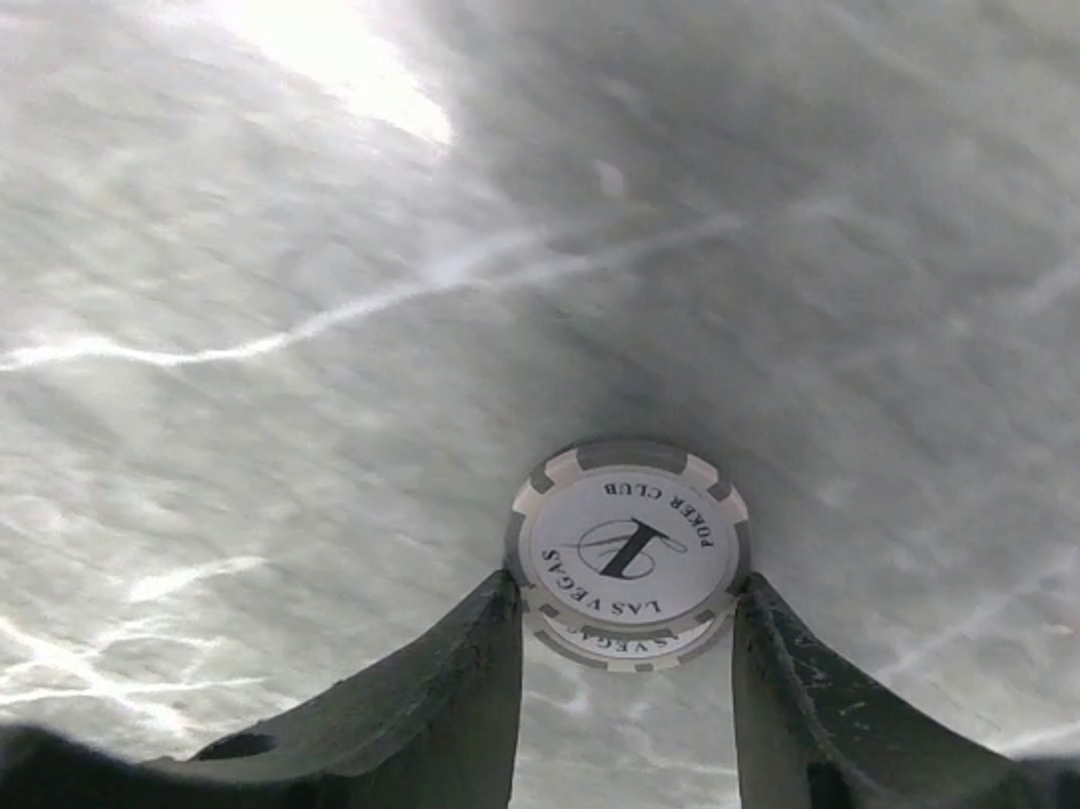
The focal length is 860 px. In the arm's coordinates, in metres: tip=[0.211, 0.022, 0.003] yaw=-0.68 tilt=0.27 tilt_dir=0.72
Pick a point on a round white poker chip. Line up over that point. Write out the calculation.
Round white poker chip: pixel (632, 544)
Where the gripper would land: (634, 584)
Error right in the picture ≈ 0.001 m
Error up in the picture ≈ 0.012 m
Picture right, in the arm's axes = (cos(yaw), sin(yaw)) = (cos(-0.68), sin(-0.68)) = (0.778, -0.629)
Picture up, in the arm's axes = (-sin(yaw), cos(yaw)) = (0.629, 0.778)
Move = error right · picture right + error up · picture up = 0.001 · (0.778, -0.629) + 0.012 · (0.629, 0.778) = (0.008, 0.009) m
New position = tip + move = (0.211, 0.022) + (0.008, 0.009) = (0.219, 0.031) m
Distance to move = √(0.008² + 0.009²) = 0.012 m
Lined up already (within 0.02 m)? 0.012 < 0.02, so yes
